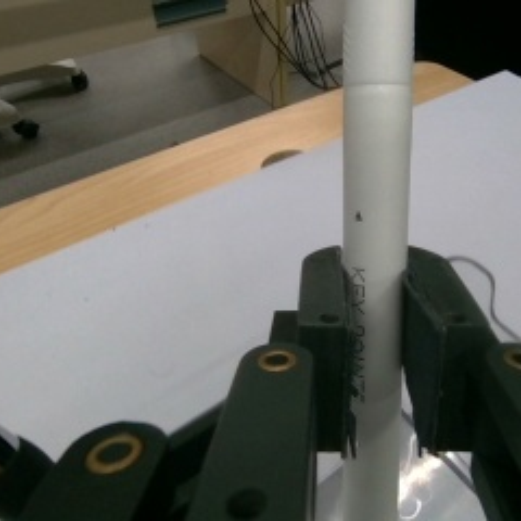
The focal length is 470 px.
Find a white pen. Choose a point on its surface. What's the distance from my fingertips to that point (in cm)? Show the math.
Where the fingertips would meet: at (362, 292), depth ≈ 11.4 cm
White pen: at (376, 196), depth ≈ 8.9 cm
Forward = object depth − fingertip depth = 8.9 − 11.4 = -2.5 cm
Right of the fingertips ≈ 0.1 cm
Down from the fingertips ≈ -2.0 cm
Straight-line distance = √(forward² + right² + down²) = √((-2.5)² + 0.1² + (-2.0)²) = 3.2 cm
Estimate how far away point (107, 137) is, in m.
1.522
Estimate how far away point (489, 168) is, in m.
0.358
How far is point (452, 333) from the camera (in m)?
0.075
